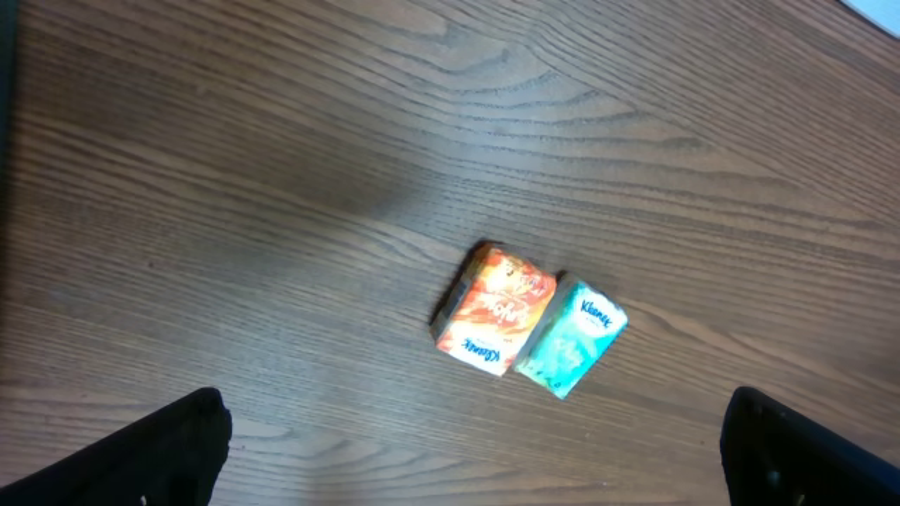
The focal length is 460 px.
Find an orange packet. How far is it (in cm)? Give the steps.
Location: (501, 294)
Edges: (463, 361), (521, 258)
Size in pixels = sqrt((521 - 463)**2 + (361 - 258)**2) = 118 px
Real size ~ 7.6 cm
Distance = focal length * real size / size in pixels = 460 * 7.6 / 118 = 29.6 cm
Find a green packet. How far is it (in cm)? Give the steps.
Location: (582, 323)
Edges: (541, 384), (600, 292)
Size in pixels = sqrt((600 - 541)**2 + (384 - 292)**2) = 109 px
Real size ~ 7.4 cm
Distance = focal length * real size / size in pixels = 460 * 7.4 / 109 = 31.2 cm
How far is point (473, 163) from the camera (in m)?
0.283
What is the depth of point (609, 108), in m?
0.287
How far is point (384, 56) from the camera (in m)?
0.255
